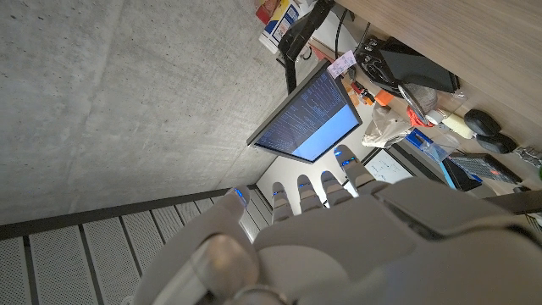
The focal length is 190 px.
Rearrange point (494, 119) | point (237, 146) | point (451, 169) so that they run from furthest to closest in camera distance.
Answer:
point (237, 146)
point (451, 169)
point (494, 119)

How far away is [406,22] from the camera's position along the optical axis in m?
0.345

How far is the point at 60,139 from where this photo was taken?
0.871 metres

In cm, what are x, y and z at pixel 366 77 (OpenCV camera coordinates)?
(48.0, -39.4, 95.6)

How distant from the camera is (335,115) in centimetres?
82.3

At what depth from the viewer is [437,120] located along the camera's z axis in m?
0.495

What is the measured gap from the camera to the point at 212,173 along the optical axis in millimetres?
1847

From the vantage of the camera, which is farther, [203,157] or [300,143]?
[203,157]

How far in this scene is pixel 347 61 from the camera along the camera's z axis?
57.1 centimetres

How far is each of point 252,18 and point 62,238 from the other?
1.566 metres

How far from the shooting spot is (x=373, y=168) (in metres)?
1.739

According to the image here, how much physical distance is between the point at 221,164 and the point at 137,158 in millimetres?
741

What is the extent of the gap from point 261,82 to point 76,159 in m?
1.180

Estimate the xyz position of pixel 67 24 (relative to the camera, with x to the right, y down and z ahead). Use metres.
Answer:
(-0.727, -0.447, 0.669)

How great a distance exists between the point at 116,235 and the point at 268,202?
1.709 metres

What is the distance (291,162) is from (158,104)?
1757mm

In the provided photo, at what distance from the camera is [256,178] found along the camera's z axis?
8.619 feet

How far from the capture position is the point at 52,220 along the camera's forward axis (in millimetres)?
1072

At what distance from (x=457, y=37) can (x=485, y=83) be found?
0.331 feet

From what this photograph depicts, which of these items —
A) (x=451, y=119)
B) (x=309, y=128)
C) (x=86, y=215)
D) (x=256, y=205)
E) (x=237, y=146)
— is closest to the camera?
(x=451, y=119)

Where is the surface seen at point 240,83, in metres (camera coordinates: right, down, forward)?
(-0.220, -0.511, 1.332)

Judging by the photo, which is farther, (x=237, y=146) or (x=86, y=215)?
(x=237, y=146)

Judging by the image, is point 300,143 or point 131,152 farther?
point 131,152
